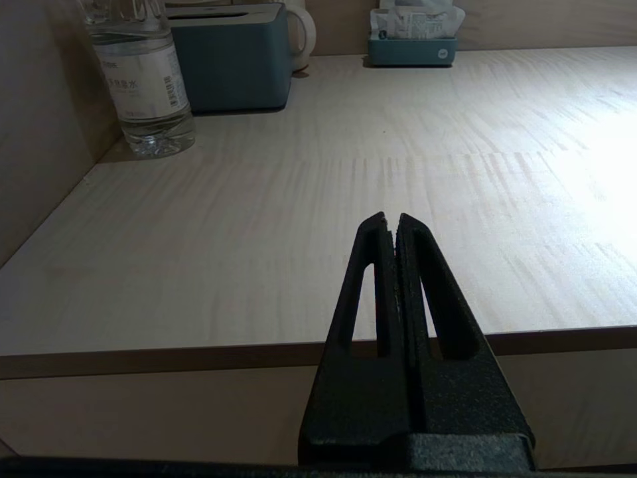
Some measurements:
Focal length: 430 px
What distance is the spot at (123, 429) from the camera at? I need it in centimetres.
27.2 cm
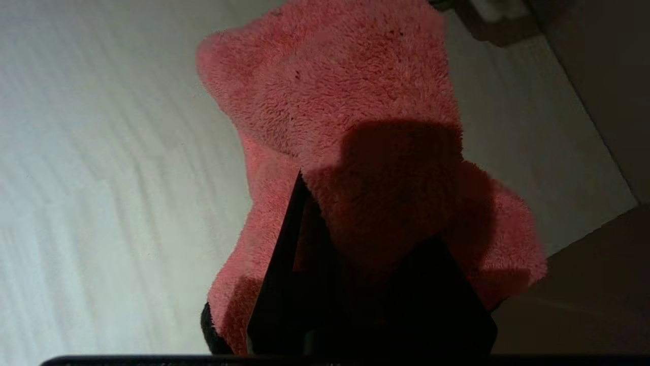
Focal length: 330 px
What distance is the spot at (523, 75) from the camera at? I need it in centimetres.
28.3 cm
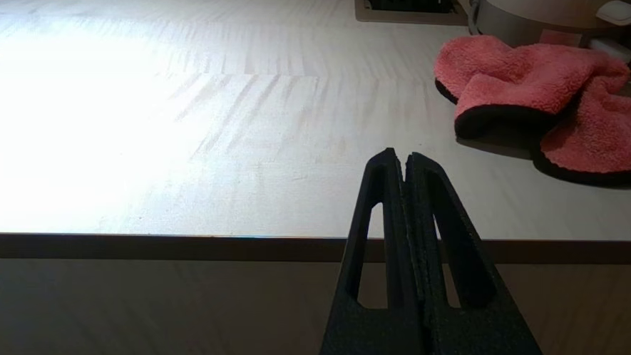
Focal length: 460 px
What distance is the spot at (31, 321) from the camera at? I need it in centimetres.
30.4 cm
